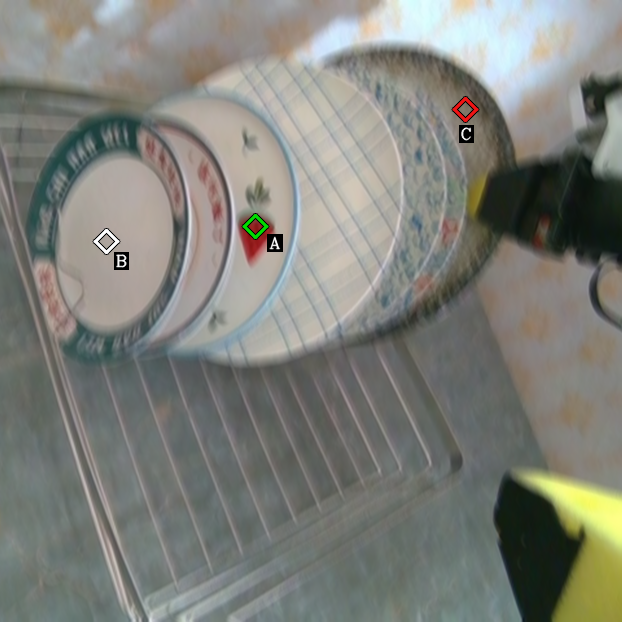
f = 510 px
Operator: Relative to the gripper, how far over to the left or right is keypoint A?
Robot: right 0.9 centimeters
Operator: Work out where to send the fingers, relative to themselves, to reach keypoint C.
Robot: right 18.0 centimeters, up 4.1 centimeters, forward 37.7 centimeters
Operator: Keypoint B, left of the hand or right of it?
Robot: left
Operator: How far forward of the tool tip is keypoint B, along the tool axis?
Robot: about 29.6 centimeters
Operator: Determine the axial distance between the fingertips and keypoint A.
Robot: about 29.7 centimeters
